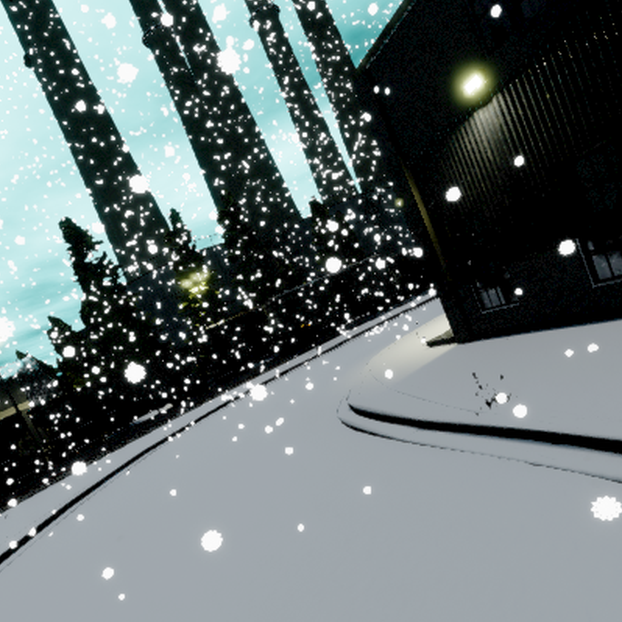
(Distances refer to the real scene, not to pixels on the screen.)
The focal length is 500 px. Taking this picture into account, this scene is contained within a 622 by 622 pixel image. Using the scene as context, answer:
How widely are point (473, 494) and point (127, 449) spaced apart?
933 inches

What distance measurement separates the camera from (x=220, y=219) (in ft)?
168

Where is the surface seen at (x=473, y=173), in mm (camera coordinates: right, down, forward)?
(3768, -3082, 11908)

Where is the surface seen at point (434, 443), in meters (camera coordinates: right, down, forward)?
(2.00, 2.17, 7.79)

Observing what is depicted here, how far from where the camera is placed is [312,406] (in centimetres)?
1636

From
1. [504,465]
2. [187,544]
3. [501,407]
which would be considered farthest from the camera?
[187,544]

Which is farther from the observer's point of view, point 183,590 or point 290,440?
point 290,440

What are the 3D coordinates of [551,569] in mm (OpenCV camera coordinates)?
(2026, 2187, 3866)

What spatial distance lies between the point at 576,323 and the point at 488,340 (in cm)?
261

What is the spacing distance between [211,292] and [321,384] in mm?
29668

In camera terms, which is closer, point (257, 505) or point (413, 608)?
point (413, 608)

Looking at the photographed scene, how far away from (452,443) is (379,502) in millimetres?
1593

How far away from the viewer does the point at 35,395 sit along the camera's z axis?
4421cm

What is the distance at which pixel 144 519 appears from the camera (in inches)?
443

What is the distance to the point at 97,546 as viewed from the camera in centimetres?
1073

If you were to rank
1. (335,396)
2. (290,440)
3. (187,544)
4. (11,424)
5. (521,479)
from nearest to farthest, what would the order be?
(521,479), (187,544), (290,440), (335,396), (11,424)

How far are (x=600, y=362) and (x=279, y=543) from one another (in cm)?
567

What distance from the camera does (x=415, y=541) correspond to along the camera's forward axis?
5.24 metres

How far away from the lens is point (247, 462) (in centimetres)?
1246

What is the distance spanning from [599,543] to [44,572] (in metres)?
11.2

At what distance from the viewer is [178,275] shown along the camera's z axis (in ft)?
156

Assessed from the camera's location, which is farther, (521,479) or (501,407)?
(501,407)

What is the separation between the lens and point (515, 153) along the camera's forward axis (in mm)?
10691
